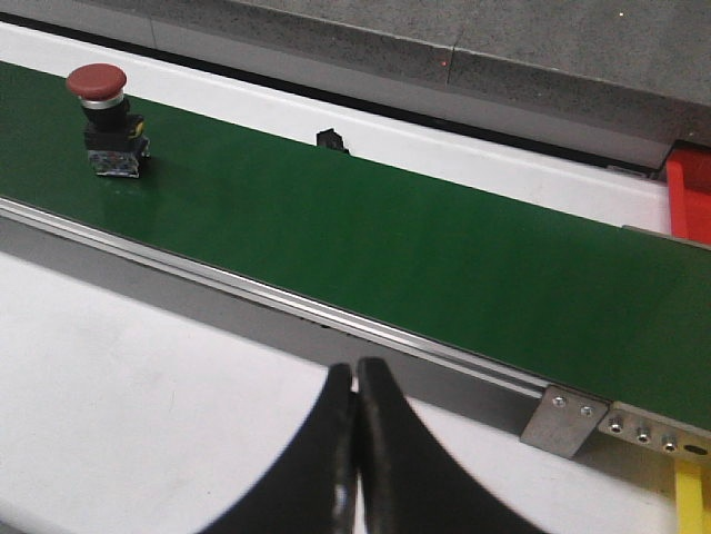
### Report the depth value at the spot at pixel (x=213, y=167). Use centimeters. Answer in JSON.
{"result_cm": 42}

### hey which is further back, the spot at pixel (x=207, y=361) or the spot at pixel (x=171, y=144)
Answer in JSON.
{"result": "spot at pixel (x=171, y=144)"}

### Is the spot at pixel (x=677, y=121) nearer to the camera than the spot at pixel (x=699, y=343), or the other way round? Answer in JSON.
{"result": "spot at pixel (x=699, y=343)"}

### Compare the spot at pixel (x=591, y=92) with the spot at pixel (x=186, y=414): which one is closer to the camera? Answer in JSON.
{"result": "spot at pixel (x=186, y=414)"}

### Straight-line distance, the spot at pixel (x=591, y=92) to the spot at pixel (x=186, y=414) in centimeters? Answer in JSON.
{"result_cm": 43}

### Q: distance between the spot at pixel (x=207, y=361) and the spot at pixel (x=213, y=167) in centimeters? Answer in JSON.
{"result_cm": 15}

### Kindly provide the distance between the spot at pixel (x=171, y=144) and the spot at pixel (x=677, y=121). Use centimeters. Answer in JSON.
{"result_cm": 44}

